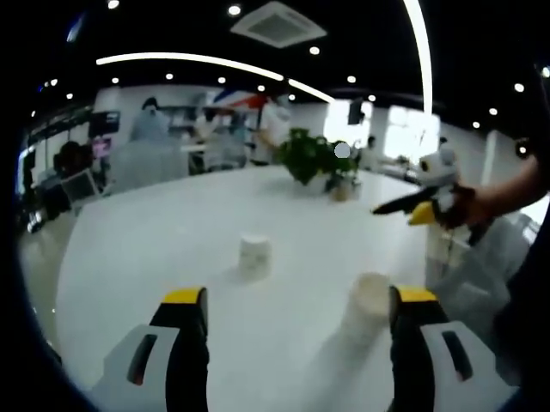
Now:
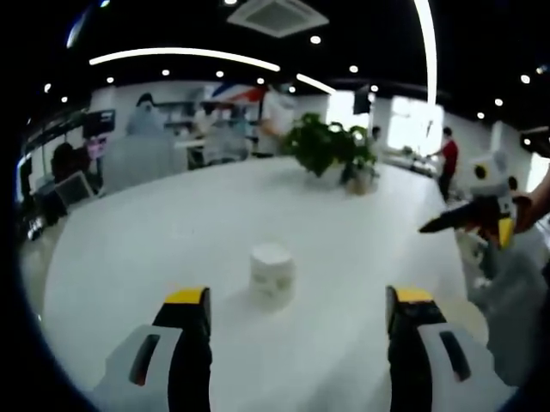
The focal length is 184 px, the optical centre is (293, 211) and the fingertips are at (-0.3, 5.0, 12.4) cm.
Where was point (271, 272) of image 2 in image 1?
[252, 249]
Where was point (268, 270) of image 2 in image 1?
[251, 248]
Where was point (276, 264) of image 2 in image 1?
[257, 243]
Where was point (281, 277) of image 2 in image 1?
[259, 254]
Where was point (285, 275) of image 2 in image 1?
[263, 252]
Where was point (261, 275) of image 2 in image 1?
[246, 252]
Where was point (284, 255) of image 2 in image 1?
[264, 238]
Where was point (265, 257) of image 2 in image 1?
[250, 239]
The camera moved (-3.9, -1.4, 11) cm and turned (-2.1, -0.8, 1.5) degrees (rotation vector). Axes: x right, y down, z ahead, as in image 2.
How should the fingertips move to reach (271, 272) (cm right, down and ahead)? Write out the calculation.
Same point in image 1: (252, 249)
Lens distortion: small
Corrected for the turn = (252, 249) rotated by (2.1, 0.8, -1.5) degrees = (256, 243)
Parallax in y = 243 - 272 = -29 px
Pixels from centre = 243 - 211 = 32 px
Depth = (focal length * move down - pixels from centre * move ahead) / parallax = (184 * (-1.4) - 32 * 11) / (-29) = (-257.6 - 352) / (-29) = -609.6 / (-29) = 21.0 cm
Right of the camera ~ -2.7 cm
Down from the camera ~ 7.4 cm
From the fingertips = (right, down, depth) - fingertips = (-2.7, 7.4, 21.0) - (-0.3, 5.0, 12.4) = (-2.4, 2.4, 8.6) cm
Between the fingers? no
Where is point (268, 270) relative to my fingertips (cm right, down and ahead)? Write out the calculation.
Same point in image 1: (251, 248)
Lens distortion: small
Corrected for the turn = (251, 248) rotated by (2.1, 0.8, -1.5) degrees = (255, 242)
Parallax in y = 242 - 270 = -28 px
Pixels from centre = 242 - 211 = 31 px
Depth = (focal length * move down - pixels from centre * move ahead) / parallax = (184 * (-1.4) - 31 * 11) / (-28) = (-257.6 - 341) / (-28) = -598.6 / (-28) = 21.4 cm
Right of the camera ~ -3.0 cm
Down from the camera ~ 7.3 cm
From the fingertips = (right, down, depth) - fingertips = (-3.0, 7.3, 21.4) - (-0.3, 5.0, 12.4) = (-2.7, 2.3, 9.0) cm
Between the fingers? no
